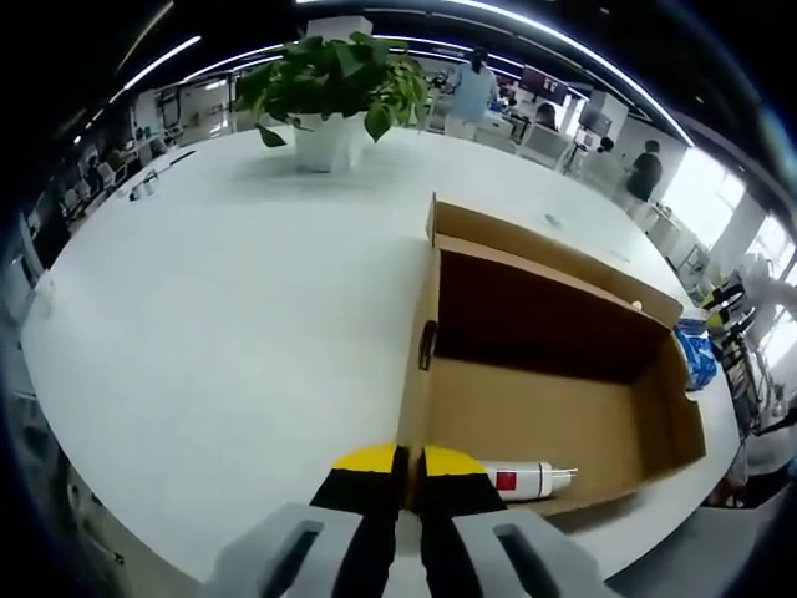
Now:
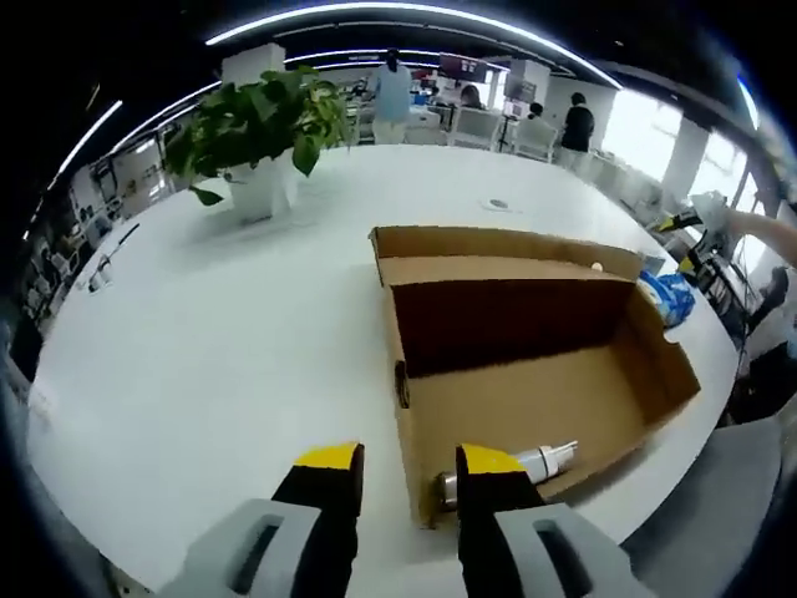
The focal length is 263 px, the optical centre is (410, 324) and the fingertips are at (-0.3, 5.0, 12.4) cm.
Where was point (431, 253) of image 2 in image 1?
[482, 242]
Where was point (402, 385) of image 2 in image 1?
[428, 344]
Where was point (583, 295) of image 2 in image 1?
[620, 326]
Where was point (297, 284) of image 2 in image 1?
[341, 239]
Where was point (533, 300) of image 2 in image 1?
[573, 312]
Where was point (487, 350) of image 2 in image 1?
[516, 351]
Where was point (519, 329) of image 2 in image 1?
[552, 339]
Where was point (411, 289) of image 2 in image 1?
[459, 259]
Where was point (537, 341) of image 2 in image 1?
[566, 358]
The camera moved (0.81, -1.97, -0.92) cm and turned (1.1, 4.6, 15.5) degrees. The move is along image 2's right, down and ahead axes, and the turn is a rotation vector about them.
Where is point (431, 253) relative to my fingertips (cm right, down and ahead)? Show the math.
In image 1: (482, 242)
Lens distortion: too large to triangulate
Estimated depth ≈ 33.1 cm
Right of the camera ≈ 2.7 cm
Down from the camera ≈ -9.2 cm
Offset = (right, down, depth) - fingertips = (2.7, -9.2, 33.1) - (-0.3, 5.0, 12.4) = (3.0, -14.2, 20.7) cm
Would closing now pinch that exact spot? no
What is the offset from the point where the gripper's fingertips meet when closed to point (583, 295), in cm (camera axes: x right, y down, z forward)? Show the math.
In image 1: (620, 326)
Lens distortion: too large to triangulate
Estimated depth ≈ 22.5 cm
Right of the camera ≈ 17.6 cm
Down from the camera ≈ -3.0 cm
Offset = (right, down, depth) - fingertips = (17.6, -3.0, 22.5) - (-0.3, 5.0, 12.4) = (17.9, -8.0, 10.1) cm
Would closing now pinch that exact spot? no
